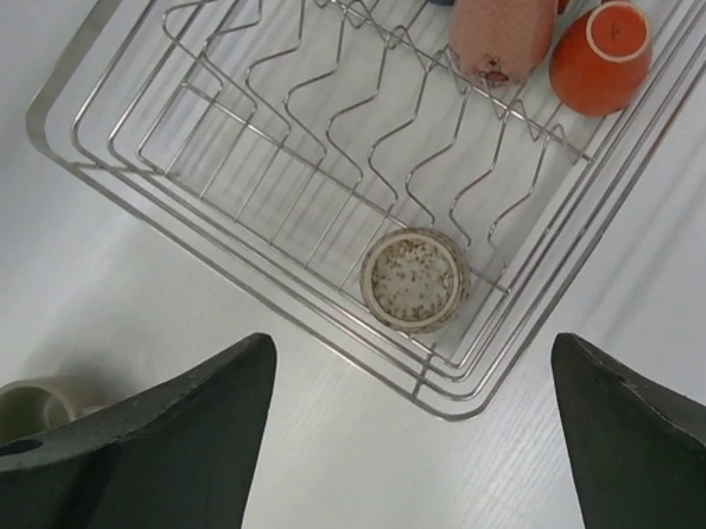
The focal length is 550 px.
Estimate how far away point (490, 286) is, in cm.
40.1
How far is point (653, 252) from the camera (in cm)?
39.9
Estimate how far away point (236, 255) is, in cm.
40.4
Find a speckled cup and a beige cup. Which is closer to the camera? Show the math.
Speckled cup: at (415, 272), depth ≈ 33.8 cm
Beige cup: at (22, 409), depth ≈ 37.4 cm
Comparison: 33.8 < 37.4
Closer to the camera: speckled cup
